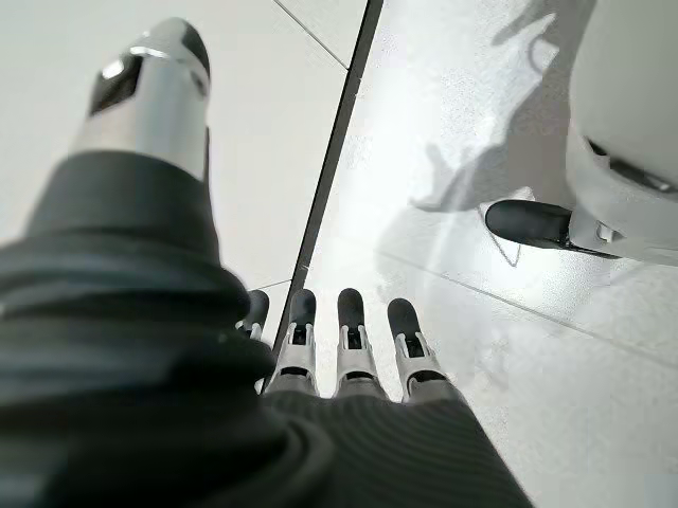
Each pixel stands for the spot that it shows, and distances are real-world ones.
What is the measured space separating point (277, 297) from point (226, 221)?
26.1 cm

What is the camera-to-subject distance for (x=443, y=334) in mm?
619

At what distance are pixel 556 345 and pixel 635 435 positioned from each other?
176 millimetres

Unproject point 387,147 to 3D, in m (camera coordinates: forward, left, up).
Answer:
(0.646, -0.156, 0.229)

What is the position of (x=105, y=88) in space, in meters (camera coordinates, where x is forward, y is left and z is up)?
(0.067, 0.044, 0.037)

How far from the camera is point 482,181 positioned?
1.849ft

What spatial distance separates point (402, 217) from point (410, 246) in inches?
2.40

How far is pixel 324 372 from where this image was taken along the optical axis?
769mm

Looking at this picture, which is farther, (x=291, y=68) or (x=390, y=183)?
(x=390, y=183)

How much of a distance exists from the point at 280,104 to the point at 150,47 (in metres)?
0.344

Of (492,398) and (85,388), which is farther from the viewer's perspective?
(492,398)

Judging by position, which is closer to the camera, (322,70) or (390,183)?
(322,70)

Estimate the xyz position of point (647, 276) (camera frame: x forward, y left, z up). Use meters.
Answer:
(0.453, -0.494, -0.026)

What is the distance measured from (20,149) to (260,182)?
253 mm

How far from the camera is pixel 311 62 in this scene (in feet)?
1.263

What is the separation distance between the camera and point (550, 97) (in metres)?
0.502

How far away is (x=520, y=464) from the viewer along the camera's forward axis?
1.888 feet

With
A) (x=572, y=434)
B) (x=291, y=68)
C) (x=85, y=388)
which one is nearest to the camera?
(x=85, y=388)

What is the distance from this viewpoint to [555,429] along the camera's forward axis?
540mm

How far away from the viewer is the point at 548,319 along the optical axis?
1.728 feet

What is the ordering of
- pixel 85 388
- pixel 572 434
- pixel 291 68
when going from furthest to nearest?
pixel 572 434, pixel 291 68, pixel 85 388

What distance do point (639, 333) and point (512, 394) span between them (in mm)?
213

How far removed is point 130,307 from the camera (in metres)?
0.053
